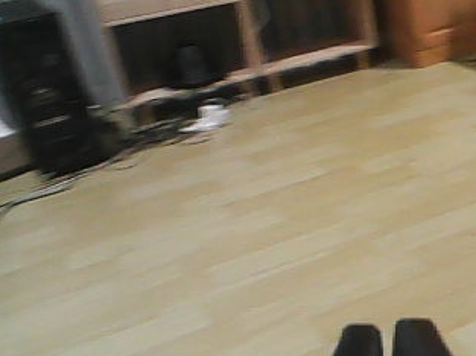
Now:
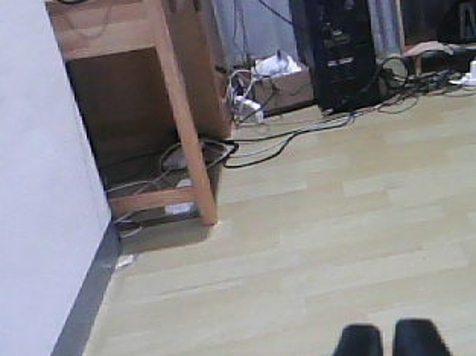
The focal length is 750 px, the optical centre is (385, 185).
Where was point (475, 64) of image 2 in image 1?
[204, 109]
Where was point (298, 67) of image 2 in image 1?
[4, 131]
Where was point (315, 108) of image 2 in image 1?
[32, 174]
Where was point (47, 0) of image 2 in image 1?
out of view
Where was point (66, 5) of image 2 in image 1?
out of view
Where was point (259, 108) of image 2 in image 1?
out of view
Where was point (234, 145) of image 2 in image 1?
out of view
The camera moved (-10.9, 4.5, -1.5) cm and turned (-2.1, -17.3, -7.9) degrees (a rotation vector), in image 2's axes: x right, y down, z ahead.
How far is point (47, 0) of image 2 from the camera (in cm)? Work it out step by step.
In image 1: out of view, so can't triangulate
Estimated depth ≈ 194.1 cm
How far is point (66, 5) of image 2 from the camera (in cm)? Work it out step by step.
In image 1: out of view, so can't triangulate
Estimated depth ≈ 195.4 cm
